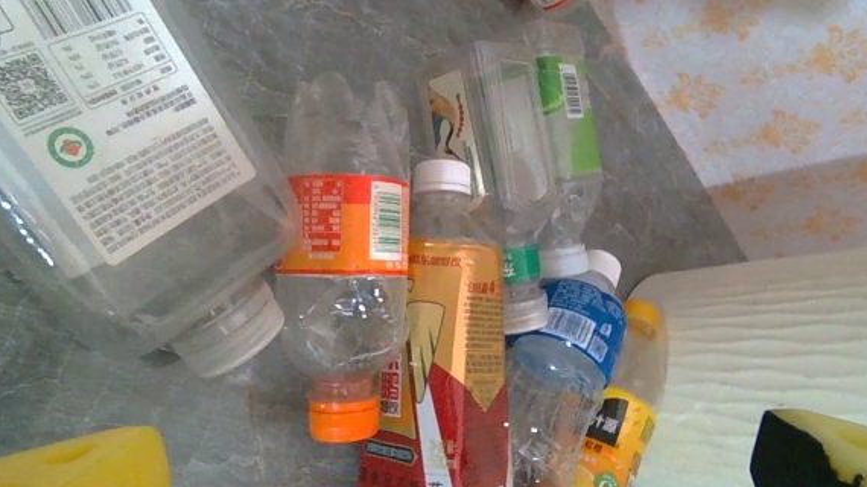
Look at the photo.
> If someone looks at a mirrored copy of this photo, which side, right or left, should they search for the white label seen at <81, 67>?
right
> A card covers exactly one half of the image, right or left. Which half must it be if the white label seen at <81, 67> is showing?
right
